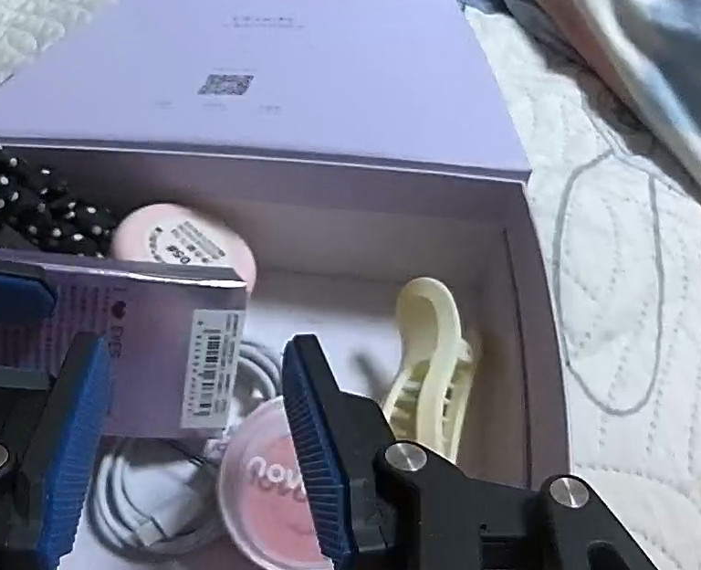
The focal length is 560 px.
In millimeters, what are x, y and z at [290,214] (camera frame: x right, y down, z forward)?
(-21, -24, 193)

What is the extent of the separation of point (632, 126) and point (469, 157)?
0.19 metres

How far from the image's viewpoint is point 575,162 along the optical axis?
270 mm

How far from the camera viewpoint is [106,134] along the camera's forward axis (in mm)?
177

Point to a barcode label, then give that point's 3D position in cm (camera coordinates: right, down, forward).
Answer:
(210, 371), at (-3.8, 2.4, 15.2)

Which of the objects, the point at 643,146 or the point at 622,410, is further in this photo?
the point at 643,146

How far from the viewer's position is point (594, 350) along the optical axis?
20.2 cm

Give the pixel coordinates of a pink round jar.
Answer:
(187,253)

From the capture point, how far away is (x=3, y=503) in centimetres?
6.7

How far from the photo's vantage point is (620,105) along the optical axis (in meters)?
0.32

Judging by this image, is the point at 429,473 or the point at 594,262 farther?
the point at 594,262

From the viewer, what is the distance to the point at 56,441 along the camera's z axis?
7.9 cm

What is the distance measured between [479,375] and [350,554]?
0.12 metres

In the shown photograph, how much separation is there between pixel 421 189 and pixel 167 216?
0.09 m

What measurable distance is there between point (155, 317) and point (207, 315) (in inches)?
0.55

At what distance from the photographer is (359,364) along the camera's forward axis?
0.19 metres

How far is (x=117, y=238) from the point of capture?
167mm

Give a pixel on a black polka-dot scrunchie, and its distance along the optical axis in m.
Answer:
(24, 189), 0.164 m

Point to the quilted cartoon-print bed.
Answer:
(663, 397)

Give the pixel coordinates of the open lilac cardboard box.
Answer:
[526, 308]

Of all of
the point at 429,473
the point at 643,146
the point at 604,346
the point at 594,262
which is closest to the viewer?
the point at 429,473

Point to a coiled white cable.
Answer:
(151, 509)

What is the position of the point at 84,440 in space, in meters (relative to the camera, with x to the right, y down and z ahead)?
(-0.046, 0.030, 0.091)
